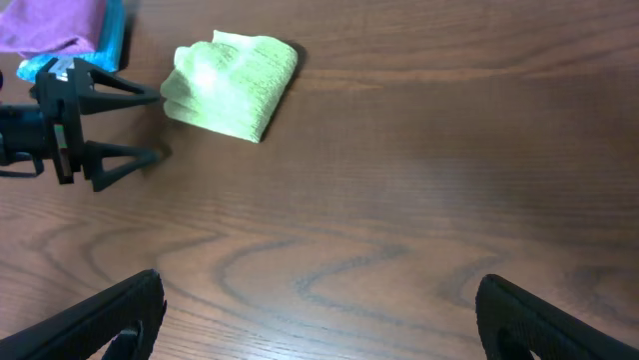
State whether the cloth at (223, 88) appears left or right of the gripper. left
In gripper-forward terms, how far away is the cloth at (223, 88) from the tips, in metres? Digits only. 0.317
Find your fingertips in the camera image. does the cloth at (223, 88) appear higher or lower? higher
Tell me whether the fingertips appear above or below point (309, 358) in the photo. above
